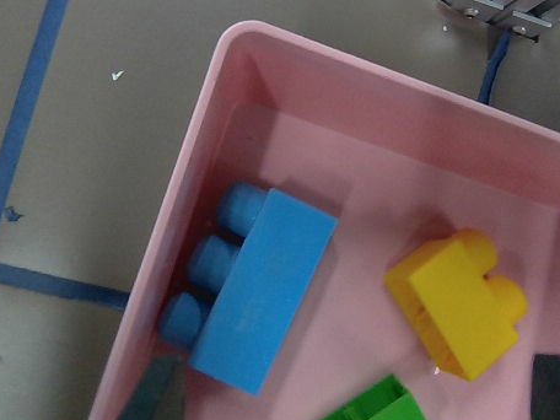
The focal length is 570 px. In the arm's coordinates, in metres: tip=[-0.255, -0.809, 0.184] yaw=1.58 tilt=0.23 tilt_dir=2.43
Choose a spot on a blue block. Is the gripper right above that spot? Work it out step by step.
Blue block: at (269, 274)
Where the gripper would land: (302, 287)
Gap right in the image ≈ -0.017 m
Gap up in the image ≈ 0.007 m
Image right, in the arm's axes = (cos(yaw), sin(yaw)) = (cos(1.58), sin(1.58)) = (-0.009, 1.000)
Image up, in the arm's axes = (-sin(yaw), cos(yaw)) = (-1.000, -0.009)
Move = gap right × image right + gap up × image up = -0.017 × (-0.009, 1.000) + 0.007 × (-1.000, -0.009) = (-0.007, -0.017) m
New position = tip + move = (-0.255, -0.809) + (-0.007, -0.017) = (-0.262, -0.826) m
Length of the move = √((-0.007)² + (-0.017)²) = 0.018 m
Lined up (within 0.02 m)? 0.018 < 0.02, so yes
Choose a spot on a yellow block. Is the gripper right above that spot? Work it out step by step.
Yellow block: at (463, 313)
Where the gripper would land: (302, 287)
Gap right in the image ≈ 0.088 m
Gap up in the image ≈ -0.017 m
Image right, in the arm's axes = (cos(yaw), sin(yaw)) = (cos(1.58), sin(1.58)) = (-0.009, 1.000)
Image up, in the arm's axes = (-sin(yaw), cos(yaw)) = (-1.000, -0.009)
Move = gap right × image right + gap up × image up = 0.088 × (-0.009, 1.000) + (-0.017) × (-1.000, -0.009) = (0.016, 0.088) m
New position = tip + move = (-0.255, -0.809) + (0.016, 0.088) = (-0.239, -0.721) m
Length of the move = √(0.016² + 0.088²) = 0.089 m
Lined up (within 0.02 m)? 0.089 ≥ 0.02, so no
